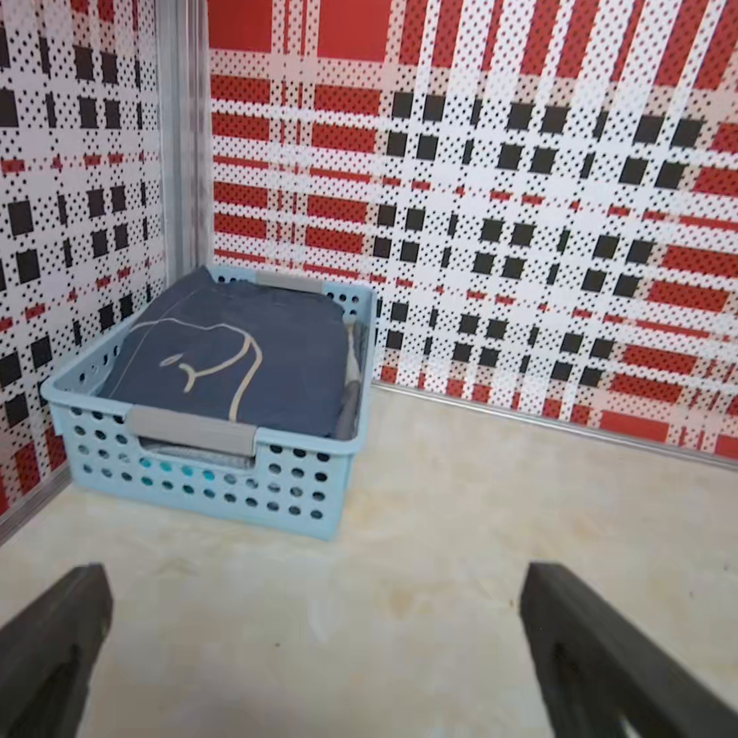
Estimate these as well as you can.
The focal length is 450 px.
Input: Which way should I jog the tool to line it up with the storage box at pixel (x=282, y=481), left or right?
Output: Left
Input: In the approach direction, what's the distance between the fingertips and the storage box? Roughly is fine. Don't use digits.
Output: Sixteen centimetres
